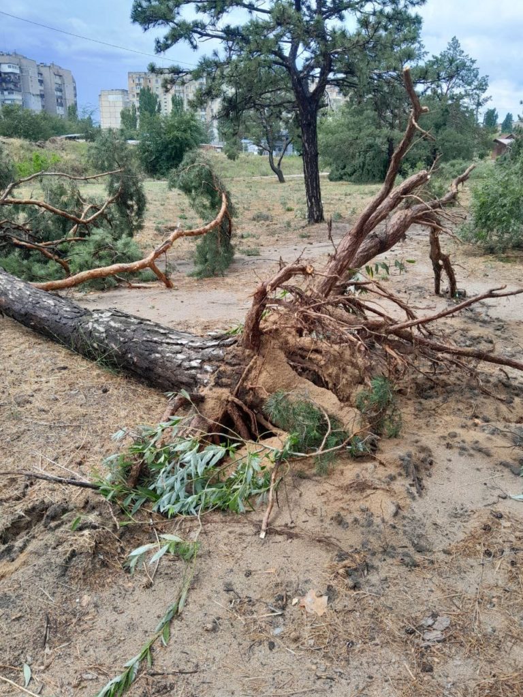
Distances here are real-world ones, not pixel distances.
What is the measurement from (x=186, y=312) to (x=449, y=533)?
4.16m

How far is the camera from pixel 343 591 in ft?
6.70

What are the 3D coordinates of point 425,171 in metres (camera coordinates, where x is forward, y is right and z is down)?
(4.18, 1.27, -1.37)

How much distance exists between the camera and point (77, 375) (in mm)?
3924

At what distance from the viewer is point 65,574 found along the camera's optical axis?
7.10 feet

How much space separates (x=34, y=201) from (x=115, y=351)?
437 centimetres

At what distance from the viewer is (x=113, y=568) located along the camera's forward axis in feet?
7.34

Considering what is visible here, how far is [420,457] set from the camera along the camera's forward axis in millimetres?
2740

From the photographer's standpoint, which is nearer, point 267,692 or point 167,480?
point 267,692

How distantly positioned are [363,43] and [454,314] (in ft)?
25.0

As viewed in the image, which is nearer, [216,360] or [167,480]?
[167,480]

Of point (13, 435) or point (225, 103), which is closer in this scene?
point (13, 435)

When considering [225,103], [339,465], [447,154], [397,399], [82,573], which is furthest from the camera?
[447,154]

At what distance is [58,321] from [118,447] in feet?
6.33

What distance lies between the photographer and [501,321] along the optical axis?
5199mm

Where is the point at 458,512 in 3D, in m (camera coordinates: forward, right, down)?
(2.39, 0.88, 0.73)

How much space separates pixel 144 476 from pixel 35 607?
84cm

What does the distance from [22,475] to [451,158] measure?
2558 centimetres

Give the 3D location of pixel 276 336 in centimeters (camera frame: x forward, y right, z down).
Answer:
(327, 9, -7)

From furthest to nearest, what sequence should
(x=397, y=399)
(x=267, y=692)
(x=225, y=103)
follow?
(x=225, y=103) → (x=397, y=399) → (x=267, y=692)

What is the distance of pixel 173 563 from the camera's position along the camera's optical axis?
7.32ft

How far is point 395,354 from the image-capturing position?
3135mm

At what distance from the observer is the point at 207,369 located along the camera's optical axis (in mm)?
3275
